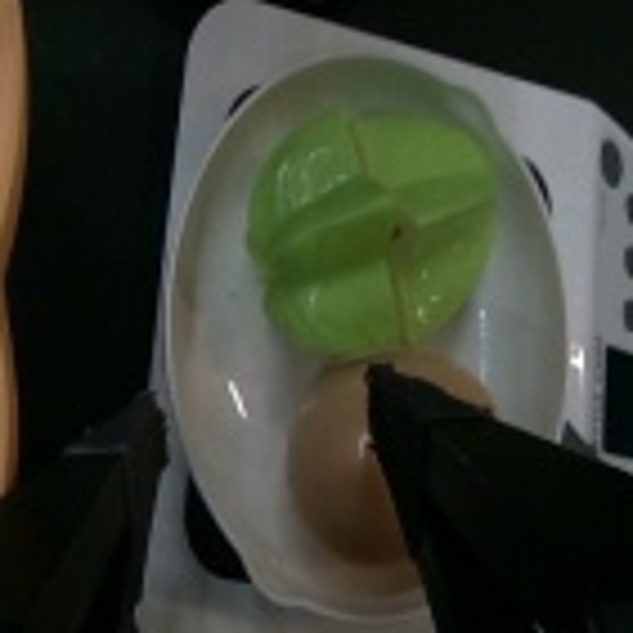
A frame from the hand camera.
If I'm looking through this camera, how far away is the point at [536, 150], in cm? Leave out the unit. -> 26.0
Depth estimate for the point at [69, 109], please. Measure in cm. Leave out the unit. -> 24.3
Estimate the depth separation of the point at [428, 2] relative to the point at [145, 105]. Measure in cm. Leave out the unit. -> 4.6
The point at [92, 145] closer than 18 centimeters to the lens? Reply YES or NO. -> NO
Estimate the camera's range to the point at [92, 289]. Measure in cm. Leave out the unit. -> 24.0
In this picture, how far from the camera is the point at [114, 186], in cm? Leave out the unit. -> 24.4
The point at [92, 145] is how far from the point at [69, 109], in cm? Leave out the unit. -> 1.3
